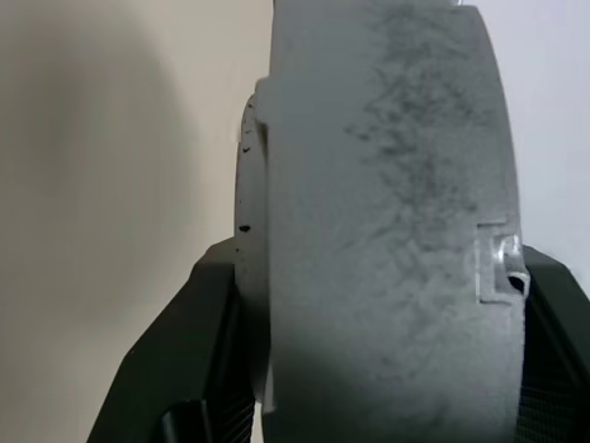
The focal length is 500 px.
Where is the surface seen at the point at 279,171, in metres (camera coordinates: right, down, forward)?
(-0.002, -0.006, 0.063)

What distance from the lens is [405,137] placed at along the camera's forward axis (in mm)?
65

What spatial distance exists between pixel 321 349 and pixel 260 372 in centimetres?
1.9

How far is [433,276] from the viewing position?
0.059 m

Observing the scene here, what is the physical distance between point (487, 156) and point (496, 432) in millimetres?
34

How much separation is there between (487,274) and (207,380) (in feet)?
0.119

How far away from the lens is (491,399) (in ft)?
0.196

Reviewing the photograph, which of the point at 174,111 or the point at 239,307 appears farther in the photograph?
the point at 174,111

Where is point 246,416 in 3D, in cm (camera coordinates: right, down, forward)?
(-0.7, 2.9, 7.7)

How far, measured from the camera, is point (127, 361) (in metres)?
0.067

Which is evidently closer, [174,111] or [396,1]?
[396,1]

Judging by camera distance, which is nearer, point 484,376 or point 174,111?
point 484,376

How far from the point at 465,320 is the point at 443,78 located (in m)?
0.033

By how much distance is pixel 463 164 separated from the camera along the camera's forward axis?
63mm

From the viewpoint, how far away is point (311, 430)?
63 mm

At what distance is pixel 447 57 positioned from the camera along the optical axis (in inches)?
2.73

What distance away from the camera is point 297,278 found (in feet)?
0.199

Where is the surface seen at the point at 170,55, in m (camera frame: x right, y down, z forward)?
(-0.053, -0.071, 0.213)

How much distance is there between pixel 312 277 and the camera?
0.198 feet

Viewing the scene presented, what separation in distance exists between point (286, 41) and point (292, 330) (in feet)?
0.136
